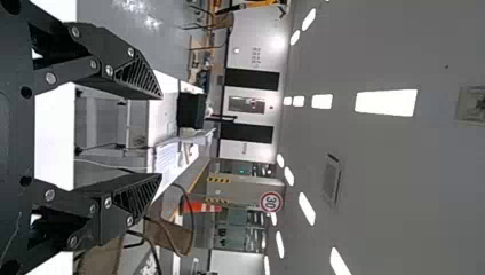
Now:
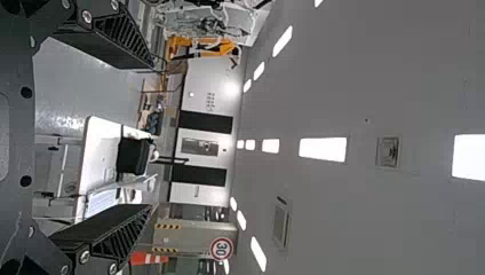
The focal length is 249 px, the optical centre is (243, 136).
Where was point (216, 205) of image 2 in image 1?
[263, 162]
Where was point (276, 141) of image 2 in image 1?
[328, 96]
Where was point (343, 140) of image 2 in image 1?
[413, 92]
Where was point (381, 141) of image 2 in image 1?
[465, 91]
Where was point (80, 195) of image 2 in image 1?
[149, 147]
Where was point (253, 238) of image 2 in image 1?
[301, 194]
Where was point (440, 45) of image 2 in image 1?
out of view
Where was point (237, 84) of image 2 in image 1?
[283, 36]
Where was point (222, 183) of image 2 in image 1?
[269, 141]
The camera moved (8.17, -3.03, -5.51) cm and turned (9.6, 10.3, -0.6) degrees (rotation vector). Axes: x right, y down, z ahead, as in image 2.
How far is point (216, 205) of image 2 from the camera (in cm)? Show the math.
Match in image 1: (263, 162)
Lens distortion: small
With the camera's turn undone = (263, 162) rotated by (-9.6, -10.3, 0.6) degrees = (217, 206)
Parallax in x = 217 - 216 = 1 px, too small to triangulate
Estimated depth ≈ 912.3 cm
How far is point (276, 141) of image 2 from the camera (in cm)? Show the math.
Match in image 1: (328, 96)
Lens distortion: small
With the camera's turn undone = (328, 96) rotated by (-9.6, -10.3, 0.6) degrees = (280, 140)
Parallax in x = 280 - 276 = 4 px, too small to triangulate
Estimated depth ≈ 500.9 cm
